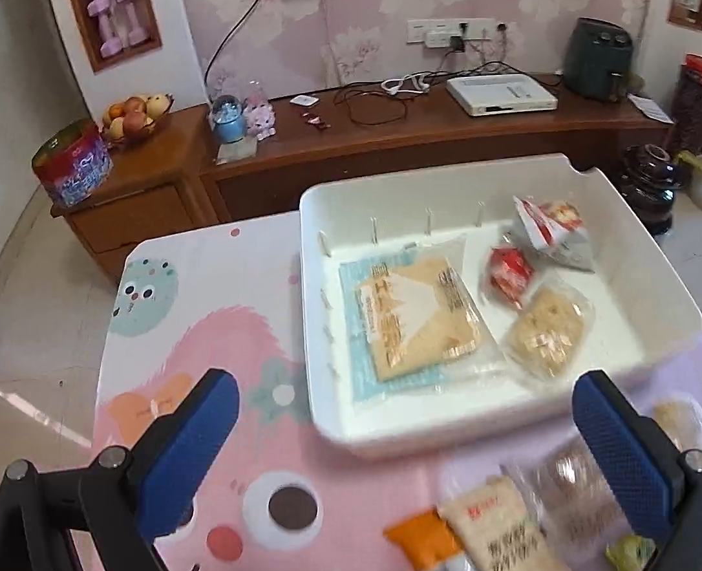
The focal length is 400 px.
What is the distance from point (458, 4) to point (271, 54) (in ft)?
2.254

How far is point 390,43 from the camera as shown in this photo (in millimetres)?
1217

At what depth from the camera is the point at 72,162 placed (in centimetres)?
84.2

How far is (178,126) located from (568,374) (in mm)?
1228

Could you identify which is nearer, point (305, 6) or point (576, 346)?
point (576, 346)

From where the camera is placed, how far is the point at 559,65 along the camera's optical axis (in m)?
1.294

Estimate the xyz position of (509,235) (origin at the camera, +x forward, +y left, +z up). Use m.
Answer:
(0.401, -0.169, 0.054)

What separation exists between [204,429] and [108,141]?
49.79 inches

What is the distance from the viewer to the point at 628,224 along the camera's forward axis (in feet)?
1.024

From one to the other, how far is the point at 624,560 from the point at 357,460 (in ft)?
0.775

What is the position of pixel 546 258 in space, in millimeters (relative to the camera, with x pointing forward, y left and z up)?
(386, -208, 27)

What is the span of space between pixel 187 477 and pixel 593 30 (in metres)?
1.594

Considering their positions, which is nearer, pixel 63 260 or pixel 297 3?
pixel 297 3

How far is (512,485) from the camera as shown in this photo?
257mm

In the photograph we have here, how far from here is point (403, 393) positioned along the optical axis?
0.329 metres

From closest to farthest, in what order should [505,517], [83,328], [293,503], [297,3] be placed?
[505,517], [293,503], [297,3], [83,328]

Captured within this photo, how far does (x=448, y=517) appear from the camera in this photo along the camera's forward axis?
0.246 meters

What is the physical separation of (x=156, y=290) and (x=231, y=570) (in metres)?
0.320

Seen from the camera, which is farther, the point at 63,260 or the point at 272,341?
the point at 63,260

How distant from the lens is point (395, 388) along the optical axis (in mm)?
330

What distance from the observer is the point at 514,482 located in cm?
25.9

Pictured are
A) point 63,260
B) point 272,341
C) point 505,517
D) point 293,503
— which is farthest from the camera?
point 63,260

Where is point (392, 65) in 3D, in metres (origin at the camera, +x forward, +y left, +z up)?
(1.285, -0.132, 0.799)
